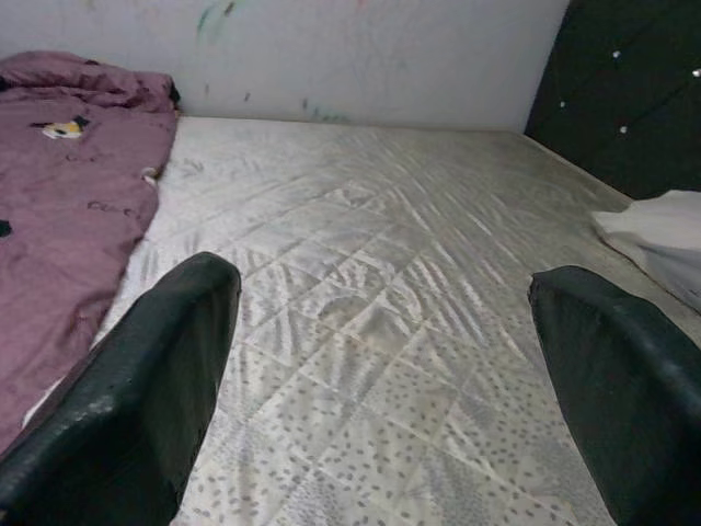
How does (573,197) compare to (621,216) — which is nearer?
(621,216)

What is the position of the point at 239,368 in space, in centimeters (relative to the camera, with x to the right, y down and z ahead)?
(-14.4, 14.2, 57.1)

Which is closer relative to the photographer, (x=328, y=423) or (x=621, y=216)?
(x=328, y=423)

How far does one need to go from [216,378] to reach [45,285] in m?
0.655

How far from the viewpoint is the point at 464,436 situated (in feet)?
1.732

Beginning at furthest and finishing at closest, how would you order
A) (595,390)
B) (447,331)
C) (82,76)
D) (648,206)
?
1. (82,76)
2. (648,206)
3. (447,331)
4. (595,390)

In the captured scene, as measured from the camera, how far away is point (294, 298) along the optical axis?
70.2 centimetres

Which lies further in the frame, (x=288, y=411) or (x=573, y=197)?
(x=573, y=197)

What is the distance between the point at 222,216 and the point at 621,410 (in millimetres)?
873

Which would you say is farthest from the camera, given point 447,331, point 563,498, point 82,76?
point 82,76

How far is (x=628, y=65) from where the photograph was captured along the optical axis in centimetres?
126.9

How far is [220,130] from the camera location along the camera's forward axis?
4.188 ft

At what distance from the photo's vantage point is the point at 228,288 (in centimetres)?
8.8

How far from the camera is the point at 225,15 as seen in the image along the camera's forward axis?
1256 mm

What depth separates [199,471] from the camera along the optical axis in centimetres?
45.2

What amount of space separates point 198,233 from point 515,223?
2.310 feet

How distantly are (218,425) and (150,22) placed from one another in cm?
117.0

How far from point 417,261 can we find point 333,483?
0.466 m

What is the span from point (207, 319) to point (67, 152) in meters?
1.093

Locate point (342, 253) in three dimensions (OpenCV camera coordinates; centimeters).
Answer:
(-1.7, -0.8, 82.9)

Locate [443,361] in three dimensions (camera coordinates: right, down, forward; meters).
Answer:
(0.129, 0.146, 0.630)

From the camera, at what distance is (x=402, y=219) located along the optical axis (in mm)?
976

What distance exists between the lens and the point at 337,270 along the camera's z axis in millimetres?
784
